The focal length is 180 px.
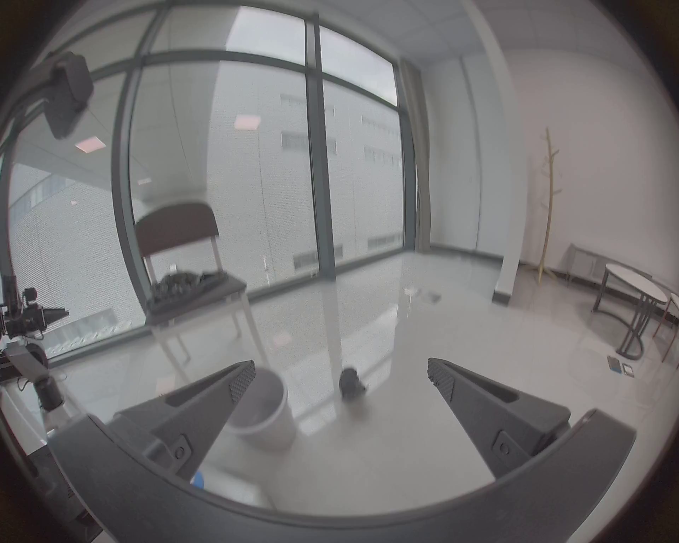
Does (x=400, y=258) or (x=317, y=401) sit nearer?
(x=317, y=401)

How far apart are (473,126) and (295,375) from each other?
3.113m

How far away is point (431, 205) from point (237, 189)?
2.477 metres

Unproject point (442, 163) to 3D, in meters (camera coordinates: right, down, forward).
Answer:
(1.436, -1.502, 2.091)

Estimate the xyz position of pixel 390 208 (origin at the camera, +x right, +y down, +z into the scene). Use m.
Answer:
(0.679, -0.826, 2.275)

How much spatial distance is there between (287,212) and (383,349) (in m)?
1.260

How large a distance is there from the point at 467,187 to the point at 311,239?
2131 millimetres

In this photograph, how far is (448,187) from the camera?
84.89 inches

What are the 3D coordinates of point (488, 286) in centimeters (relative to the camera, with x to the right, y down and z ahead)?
(134.8, 13.5, 135.9)

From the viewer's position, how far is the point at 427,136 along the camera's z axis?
6.496ft

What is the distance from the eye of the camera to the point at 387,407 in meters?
0.567

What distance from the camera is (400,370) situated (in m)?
0.726

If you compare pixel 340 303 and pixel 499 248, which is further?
pixel 499 248

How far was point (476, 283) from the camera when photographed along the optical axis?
57.06 inches

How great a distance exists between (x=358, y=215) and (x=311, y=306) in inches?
45.30

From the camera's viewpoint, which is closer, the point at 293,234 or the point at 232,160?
the point at 232,160

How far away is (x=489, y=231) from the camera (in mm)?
1909

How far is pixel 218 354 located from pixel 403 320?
108.7cm

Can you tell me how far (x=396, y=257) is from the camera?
7.598ft

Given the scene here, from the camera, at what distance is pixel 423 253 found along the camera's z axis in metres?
2.436

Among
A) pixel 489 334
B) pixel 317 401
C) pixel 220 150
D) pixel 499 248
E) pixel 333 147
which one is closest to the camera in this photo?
pixel 317 401

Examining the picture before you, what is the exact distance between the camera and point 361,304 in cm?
130.0

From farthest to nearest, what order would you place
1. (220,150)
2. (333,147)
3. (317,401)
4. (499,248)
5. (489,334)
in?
(499,248), (333,147), (220,150), (489,334), (317,401)
